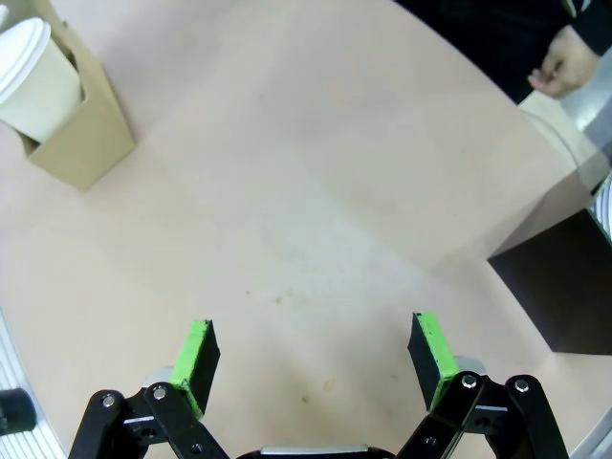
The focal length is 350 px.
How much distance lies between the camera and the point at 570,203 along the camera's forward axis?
16.7 cm

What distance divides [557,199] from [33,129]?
436 mm

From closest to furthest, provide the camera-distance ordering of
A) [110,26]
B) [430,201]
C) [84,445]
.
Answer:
1. [84,445]
2. [430,201]
3. [110,26]

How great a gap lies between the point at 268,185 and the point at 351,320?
0.135 metres

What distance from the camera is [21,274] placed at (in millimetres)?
307

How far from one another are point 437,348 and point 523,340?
8.19 inches

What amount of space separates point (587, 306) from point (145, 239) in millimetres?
358

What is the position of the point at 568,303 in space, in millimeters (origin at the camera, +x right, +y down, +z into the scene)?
(179, 46, 187)

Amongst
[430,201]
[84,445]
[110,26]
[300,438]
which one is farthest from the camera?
[110,26]

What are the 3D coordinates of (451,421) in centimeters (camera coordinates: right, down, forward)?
(3.6, 4.6, 7.3)

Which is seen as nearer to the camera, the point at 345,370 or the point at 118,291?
the point at 345,370

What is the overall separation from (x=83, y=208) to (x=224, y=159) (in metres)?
0.166

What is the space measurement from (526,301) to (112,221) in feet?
1.266

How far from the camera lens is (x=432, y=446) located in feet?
0.219

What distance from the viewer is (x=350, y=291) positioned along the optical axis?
27.3 centimetres

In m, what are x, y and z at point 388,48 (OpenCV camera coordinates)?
(0.087, -0.200, 0.325)

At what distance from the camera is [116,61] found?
0.363 meters

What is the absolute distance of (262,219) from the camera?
11.56 inches

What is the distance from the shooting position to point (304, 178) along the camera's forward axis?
0.980 ft

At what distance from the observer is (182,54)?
1.148ft

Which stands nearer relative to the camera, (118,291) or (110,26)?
(118,291)

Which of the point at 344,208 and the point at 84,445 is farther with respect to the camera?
the point at 344,208

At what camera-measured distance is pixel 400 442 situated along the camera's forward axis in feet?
0.791
